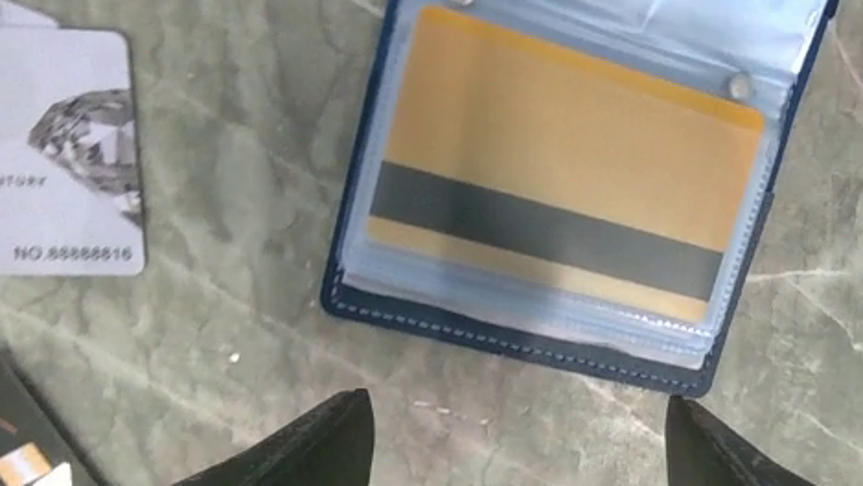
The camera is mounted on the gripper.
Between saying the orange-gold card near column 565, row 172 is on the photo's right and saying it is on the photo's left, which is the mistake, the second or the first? the second
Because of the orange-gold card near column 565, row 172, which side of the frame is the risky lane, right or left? right
